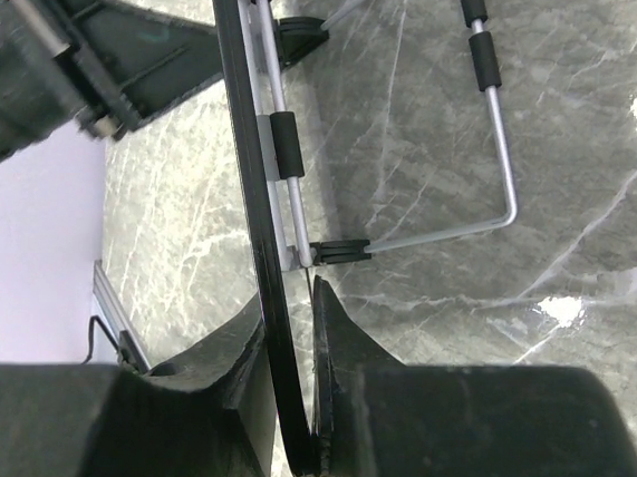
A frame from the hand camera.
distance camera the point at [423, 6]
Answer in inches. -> 9.2
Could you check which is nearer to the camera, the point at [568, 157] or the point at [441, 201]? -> point at [568, 157]
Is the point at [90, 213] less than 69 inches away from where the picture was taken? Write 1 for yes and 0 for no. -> 1
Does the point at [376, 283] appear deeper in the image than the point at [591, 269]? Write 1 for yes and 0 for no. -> 1
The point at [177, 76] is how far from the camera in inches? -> 9.8
